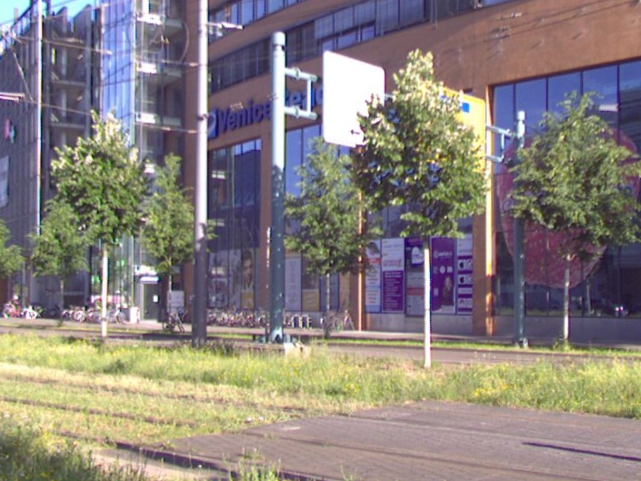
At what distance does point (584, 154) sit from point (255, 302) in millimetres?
26921

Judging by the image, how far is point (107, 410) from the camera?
13.6m

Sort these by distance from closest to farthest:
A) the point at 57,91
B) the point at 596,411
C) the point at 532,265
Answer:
the point at 596,411
the point at 532,265
the point at 57,91

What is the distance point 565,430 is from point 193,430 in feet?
15.4

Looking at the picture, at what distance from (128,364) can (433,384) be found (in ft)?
27.8

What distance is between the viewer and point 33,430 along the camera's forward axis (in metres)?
10.5

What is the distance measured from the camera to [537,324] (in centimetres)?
3684

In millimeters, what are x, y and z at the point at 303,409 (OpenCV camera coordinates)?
(-248, 2416, 13245)

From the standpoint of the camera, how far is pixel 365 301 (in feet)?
144

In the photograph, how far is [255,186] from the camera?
170 ft

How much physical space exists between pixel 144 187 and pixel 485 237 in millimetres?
17603

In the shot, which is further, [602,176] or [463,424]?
[602,176]

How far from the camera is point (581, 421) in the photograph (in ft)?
40.0

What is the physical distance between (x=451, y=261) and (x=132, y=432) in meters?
29.9

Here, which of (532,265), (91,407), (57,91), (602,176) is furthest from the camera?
(57,91)

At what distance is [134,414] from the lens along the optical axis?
1313 centimetres

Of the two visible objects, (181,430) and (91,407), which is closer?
(181,430)

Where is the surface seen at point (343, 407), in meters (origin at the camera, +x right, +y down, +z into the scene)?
(0.35, 2.49, 13.77)

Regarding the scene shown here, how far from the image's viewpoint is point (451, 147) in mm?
16965

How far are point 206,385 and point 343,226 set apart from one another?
17924 mm

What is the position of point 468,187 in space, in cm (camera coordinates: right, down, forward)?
(286, -98, 1749)

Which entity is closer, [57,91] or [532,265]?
[532,265]

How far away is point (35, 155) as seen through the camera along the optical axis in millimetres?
68208
